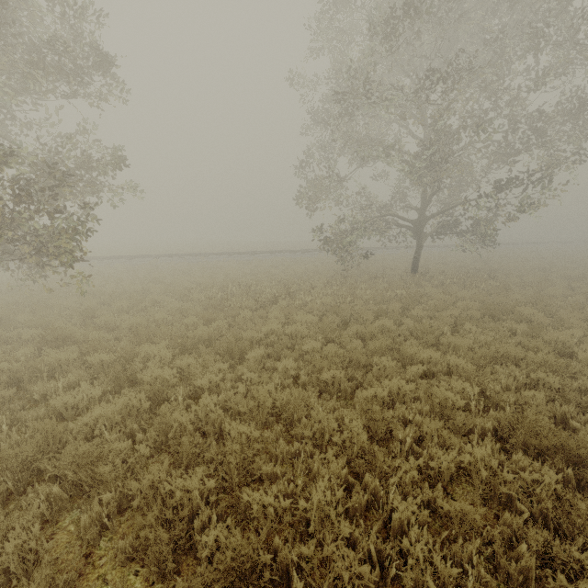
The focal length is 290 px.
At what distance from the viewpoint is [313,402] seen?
519 cm

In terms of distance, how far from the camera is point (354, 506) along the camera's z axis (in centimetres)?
359

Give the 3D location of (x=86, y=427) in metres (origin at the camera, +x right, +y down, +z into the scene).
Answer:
(-3.42, 2.21, 4.85)

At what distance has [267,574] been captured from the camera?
8.37ft

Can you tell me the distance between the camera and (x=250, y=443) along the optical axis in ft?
14.6

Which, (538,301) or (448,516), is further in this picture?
(538,301)

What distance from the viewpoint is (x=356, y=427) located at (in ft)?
14.3

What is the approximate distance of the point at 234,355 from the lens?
7.57 meters

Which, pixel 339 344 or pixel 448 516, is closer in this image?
pixel 448 516

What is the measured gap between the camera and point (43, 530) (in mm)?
3535

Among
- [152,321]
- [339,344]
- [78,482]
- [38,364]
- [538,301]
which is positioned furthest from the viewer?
[538,301]

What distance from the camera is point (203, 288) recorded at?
14102mm

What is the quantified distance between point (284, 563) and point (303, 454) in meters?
1.69

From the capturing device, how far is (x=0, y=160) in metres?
7.14

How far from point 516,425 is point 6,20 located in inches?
626

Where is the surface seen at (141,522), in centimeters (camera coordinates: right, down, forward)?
(-161, 241, 310)

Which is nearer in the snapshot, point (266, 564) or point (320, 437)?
point (266, 564)

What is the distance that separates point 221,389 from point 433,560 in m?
4.30

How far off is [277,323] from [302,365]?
9.55ft

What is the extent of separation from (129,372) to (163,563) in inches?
167

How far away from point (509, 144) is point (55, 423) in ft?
63.8

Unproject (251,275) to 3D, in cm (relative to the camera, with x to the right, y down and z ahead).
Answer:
(-279, -123, 1920)

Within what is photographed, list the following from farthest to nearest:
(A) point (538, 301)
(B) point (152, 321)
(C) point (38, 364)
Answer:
(A) point (538, 301)
(B) point (152, 321)
(C) point (38, 364)
